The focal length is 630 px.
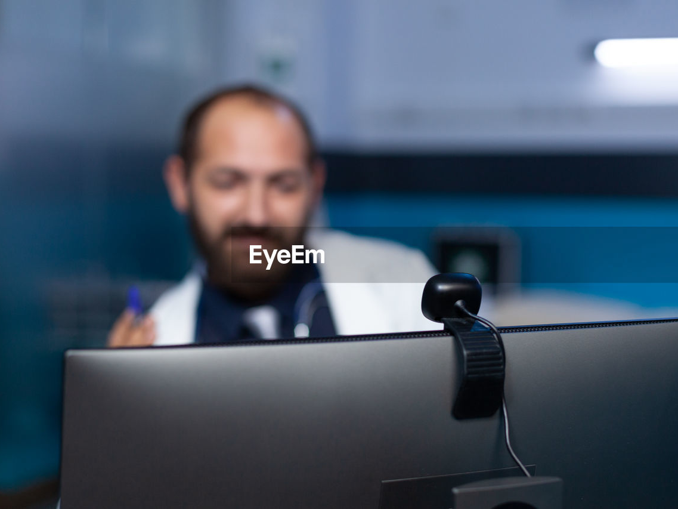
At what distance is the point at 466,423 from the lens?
1.88 ft

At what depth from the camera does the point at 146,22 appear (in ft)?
9.40

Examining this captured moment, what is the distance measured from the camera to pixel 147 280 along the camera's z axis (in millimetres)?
2985

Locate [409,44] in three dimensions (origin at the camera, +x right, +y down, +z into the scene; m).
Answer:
(0.32, -0.96, 2.90)

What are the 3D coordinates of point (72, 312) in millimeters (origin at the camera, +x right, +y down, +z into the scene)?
(-1075, 236, 2568)

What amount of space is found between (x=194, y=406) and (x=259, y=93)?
38.0 inches

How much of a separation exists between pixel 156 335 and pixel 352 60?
2.04 metres

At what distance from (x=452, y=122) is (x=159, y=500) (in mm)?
2605

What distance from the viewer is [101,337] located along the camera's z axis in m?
2.68

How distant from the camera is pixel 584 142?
2.71m

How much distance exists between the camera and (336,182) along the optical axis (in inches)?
119

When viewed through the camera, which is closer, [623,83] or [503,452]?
[503,452]

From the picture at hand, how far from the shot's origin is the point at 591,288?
2693mm

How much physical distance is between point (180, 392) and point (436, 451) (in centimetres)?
23

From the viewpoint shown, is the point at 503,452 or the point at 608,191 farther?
the point at 608,191

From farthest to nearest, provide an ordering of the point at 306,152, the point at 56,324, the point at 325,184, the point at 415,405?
the point at 325,184
the point at 56,324
the point at 306,152
the point at 415,405

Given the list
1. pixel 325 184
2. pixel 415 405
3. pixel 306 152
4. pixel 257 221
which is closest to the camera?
pixel 415 405

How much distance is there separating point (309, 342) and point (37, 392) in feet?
7.45

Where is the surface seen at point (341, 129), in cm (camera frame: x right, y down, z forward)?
(1, -60, 303)

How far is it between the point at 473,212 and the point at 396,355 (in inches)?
96.6

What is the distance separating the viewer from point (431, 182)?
2954 millimetres

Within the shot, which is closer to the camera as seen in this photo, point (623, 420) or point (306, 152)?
point (623, 420)

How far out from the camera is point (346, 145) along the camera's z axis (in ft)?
9.84
